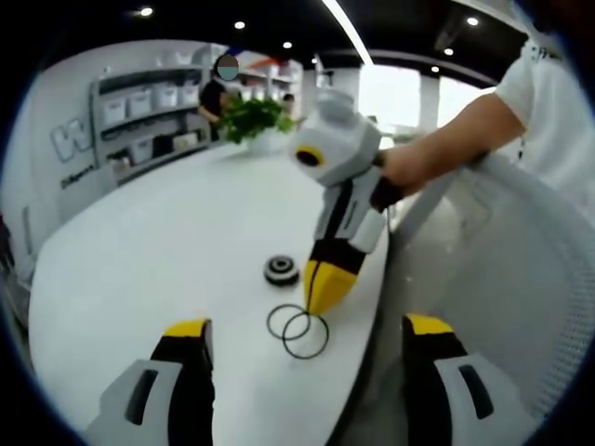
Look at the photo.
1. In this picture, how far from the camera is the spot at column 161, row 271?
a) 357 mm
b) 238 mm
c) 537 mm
b
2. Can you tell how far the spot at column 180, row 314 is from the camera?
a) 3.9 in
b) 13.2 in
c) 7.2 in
c
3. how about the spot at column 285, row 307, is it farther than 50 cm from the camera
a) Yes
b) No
b
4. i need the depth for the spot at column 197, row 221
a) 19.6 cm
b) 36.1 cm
b
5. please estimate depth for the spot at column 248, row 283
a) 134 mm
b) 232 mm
b
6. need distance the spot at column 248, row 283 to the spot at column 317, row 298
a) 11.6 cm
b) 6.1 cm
a
